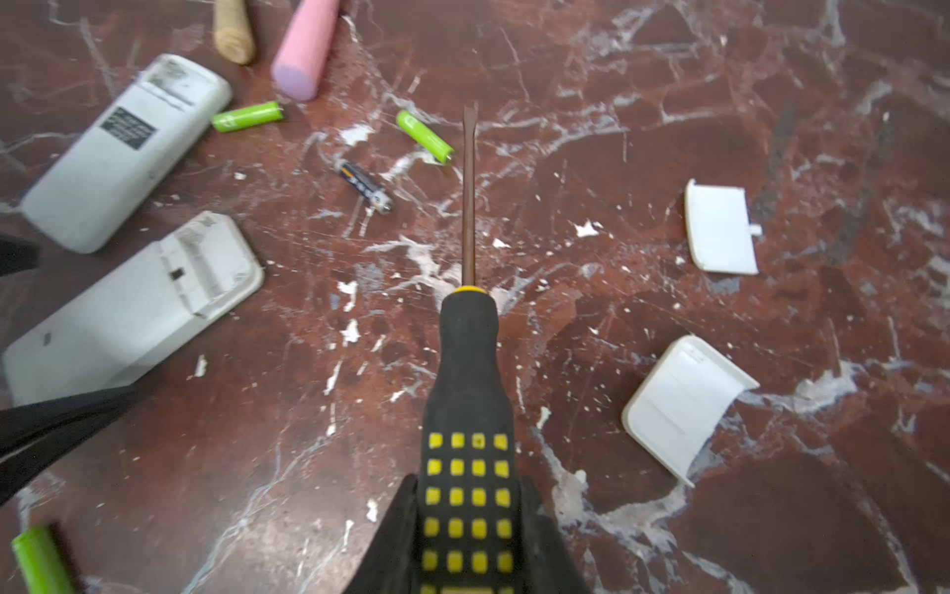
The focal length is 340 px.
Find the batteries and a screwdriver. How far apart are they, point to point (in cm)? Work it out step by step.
Batteries: at (424, 137), depth ≈ 20.8 cm
Screwdriver: at (468, 360), depth ≈ 8.7 cm
Offset across the image ≈ 11.2 cm
Depth offset = 20.8 - 8.7 = 12.1 cm
Total distance = sqrt(offset across the image^2 + depth offset^2) = sqrt(11.2^2 + 12.1^2) = 16.5 cm
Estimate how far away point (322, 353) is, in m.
0.181
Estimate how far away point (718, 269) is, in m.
0.177
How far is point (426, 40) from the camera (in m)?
0.240
